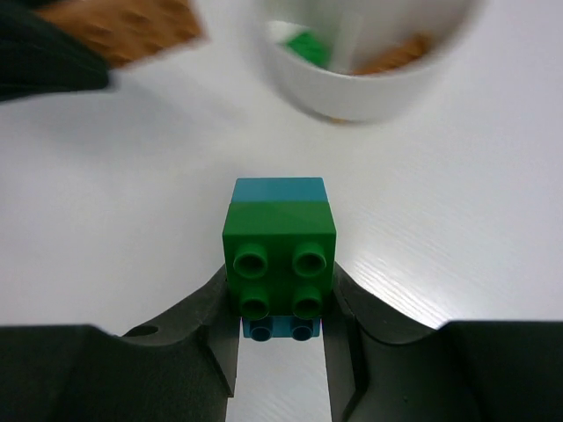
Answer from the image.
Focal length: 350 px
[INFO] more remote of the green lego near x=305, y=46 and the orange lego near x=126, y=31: The green lego.
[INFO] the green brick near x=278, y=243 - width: 1.2 inches.
